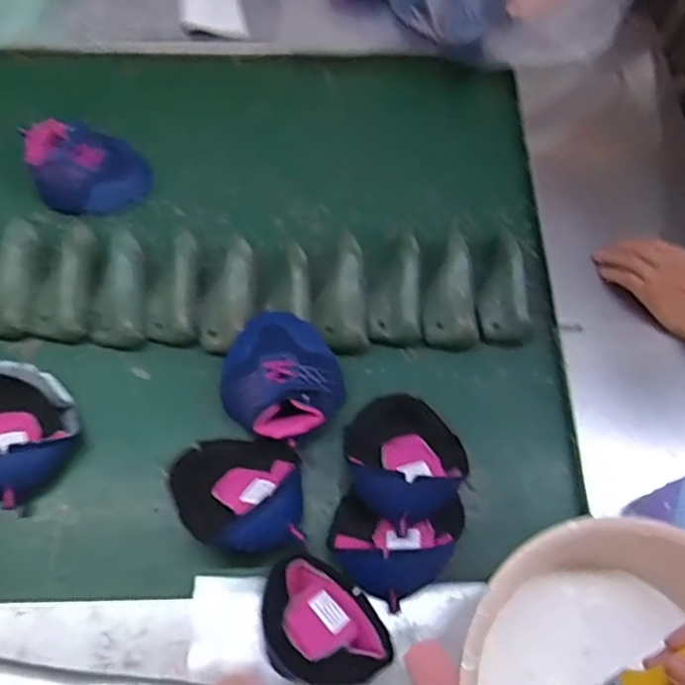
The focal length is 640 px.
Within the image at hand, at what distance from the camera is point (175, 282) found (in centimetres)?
79.4

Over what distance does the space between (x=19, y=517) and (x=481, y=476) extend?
52.4 cm

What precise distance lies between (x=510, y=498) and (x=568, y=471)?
3.09 inches

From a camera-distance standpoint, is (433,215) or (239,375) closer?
(239,375)

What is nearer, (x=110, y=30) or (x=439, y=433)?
(x=439, y=433)

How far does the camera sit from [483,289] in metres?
0.836

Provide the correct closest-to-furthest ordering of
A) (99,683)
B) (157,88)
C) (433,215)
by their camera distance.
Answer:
(99,683)
(433,215)
(157,88)

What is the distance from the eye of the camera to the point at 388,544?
66.3cm

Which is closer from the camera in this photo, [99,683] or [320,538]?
[99,683]

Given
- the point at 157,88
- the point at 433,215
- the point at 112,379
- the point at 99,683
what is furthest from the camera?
the point at 157,88

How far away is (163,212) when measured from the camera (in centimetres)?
92.8

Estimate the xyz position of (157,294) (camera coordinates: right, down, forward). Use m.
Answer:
(-0.234, -0.061, 0.810)

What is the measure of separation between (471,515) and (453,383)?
0.519 ft

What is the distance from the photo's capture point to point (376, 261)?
84.0 centimetres

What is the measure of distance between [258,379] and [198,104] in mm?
549

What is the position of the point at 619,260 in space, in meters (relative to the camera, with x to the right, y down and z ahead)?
(0.354, -0.105, 0.819)

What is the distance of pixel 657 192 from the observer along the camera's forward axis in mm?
895

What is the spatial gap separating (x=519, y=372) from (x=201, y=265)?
1.445 feet

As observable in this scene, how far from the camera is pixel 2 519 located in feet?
2.306

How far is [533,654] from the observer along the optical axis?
63.0 cm

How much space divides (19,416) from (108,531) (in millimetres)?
175

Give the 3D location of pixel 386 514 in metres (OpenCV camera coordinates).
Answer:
(0.046, 0.181, 0.675)

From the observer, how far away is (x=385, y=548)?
65.7cm
